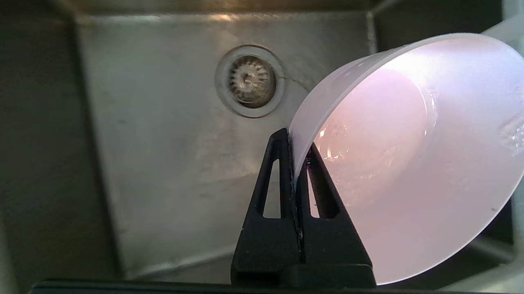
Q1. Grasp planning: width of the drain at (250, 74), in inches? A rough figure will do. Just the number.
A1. 4

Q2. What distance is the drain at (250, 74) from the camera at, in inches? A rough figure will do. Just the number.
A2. 17

